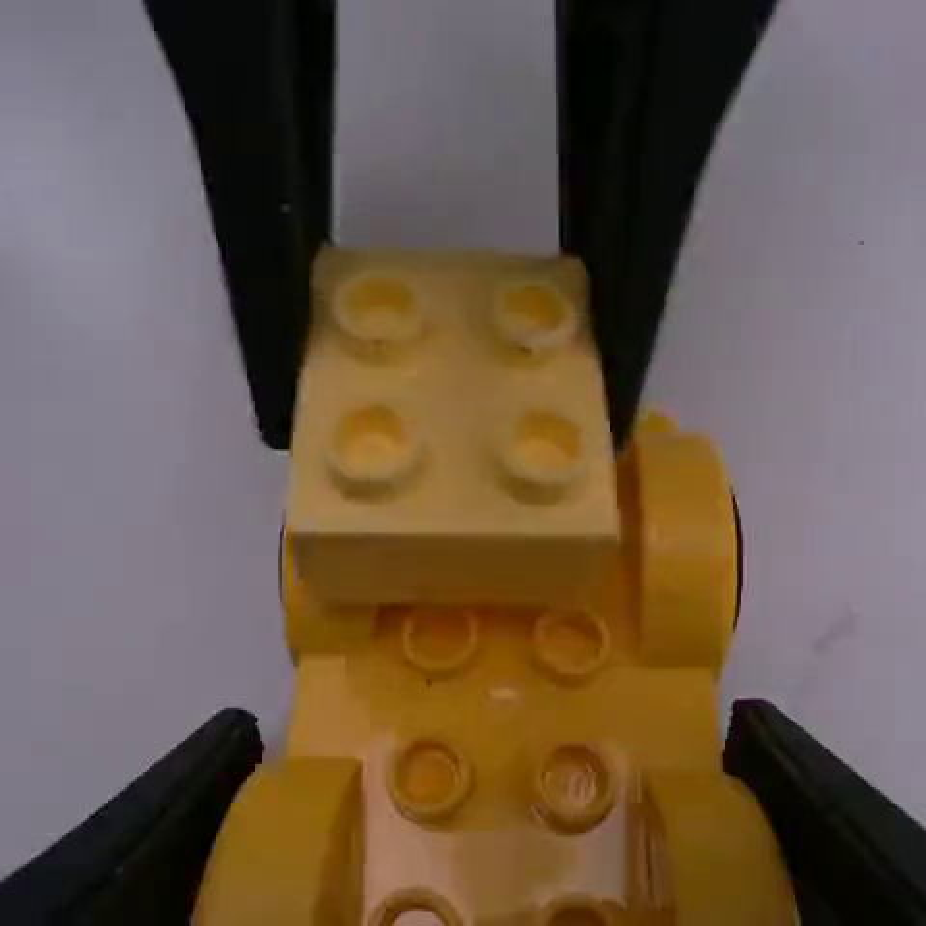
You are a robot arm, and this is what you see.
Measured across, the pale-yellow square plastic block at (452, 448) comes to 1.2 inches.
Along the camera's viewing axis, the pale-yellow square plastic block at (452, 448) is 2.9 inches out.
